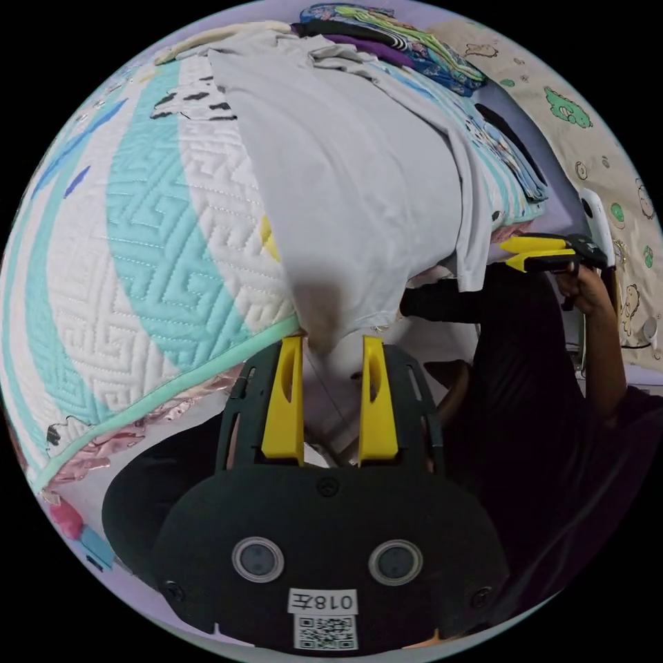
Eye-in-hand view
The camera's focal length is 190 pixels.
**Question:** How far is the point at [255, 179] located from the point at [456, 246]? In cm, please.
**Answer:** 27.7 cm

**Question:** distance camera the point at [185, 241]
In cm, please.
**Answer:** 9.4 cm

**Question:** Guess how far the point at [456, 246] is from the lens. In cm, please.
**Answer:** 24.0 cm

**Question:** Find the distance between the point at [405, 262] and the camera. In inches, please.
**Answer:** 7.5 in

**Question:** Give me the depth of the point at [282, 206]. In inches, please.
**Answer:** 4.6 in

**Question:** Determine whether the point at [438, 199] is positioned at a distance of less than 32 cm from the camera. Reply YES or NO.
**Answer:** YES

